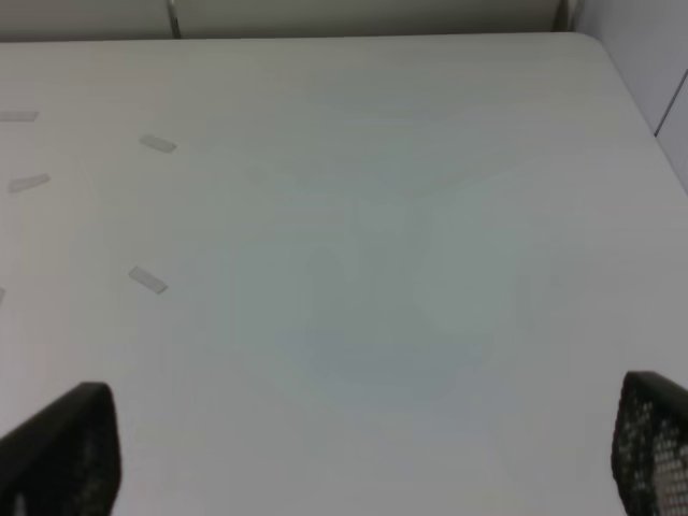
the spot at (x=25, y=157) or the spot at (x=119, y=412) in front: the spot at (x=119, y=412)
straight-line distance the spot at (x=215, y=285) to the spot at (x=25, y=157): 21.3 centimetres
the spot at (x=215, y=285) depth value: 45.9 centimetres
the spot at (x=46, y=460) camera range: 10.0 centimetres
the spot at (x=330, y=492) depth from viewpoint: 36.6 centimetres
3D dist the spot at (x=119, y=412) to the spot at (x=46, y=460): 31.2 centimetres
